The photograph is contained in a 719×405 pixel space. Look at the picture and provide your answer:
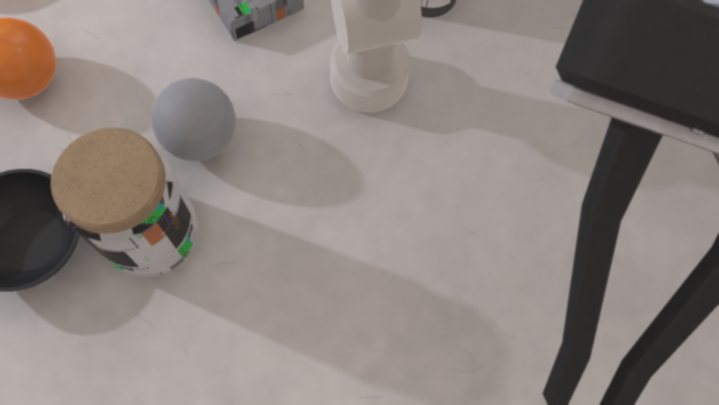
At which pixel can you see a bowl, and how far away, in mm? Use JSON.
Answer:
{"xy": [30, 231], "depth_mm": 547}

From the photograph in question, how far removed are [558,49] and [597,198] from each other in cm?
39.9

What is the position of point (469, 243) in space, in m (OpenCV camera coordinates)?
(0.090, 0.033, 0.562)

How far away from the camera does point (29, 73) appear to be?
0.551 metres

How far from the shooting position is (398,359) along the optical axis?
0.527 m

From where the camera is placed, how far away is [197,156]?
0.542 metres

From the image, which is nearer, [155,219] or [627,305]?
[155,219]

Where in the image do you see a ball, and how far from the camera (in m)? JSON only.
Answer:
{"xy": [193, 119], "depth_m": 0.522}

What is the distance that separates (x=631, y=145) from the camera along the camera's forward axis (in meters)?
0.261

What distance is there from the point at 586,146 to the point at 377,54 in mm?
205

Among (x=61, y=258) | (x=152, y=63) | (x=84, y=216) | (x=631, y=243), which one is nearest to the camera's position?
(x=84, y=216)

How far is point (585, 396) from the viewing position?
522 millimetres

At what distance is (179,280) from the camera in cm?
54.2

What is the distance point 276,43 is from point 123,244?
25.1 cm

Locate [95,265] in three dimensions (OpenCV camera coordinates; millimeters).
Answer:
(-209, 50, 543)

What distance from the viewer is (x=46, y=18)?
2.037 feet

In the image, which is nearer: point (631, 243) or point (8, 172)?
point (8, 172)

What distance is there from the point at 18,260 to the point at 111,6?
0.246 metres

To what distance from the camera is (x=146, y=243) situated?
0.471 metres

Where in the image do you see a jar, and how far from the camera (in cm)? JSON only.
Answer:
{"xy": [124, 201], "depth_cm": 43.8}
